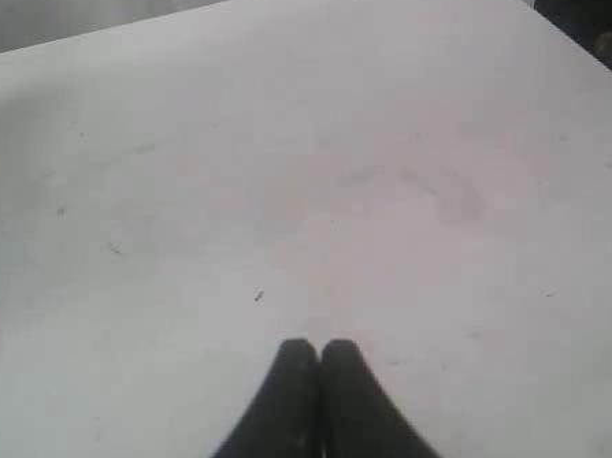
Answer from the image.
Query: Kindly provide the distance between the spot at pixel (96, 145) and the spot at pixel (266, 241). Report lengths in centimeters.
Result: 19.7 cm
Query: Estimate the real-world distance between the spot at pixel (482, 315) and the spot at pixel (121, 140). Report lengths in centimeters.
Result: 31.1 cm
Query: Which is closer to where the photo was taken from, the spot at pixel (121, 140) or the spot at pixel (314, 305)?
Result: The spot at pixel (314, 305)
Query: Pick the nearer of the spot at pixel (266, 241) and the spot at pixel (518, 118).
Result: The spot at pixel (266, 241)
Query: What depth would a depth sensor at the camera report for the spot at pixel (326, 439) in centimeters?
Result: 9.6 cm
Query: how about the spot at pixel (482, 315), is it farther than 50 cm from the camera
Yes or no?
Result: No
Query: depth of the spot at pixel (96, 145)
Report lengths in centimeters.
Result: 51.0 cm
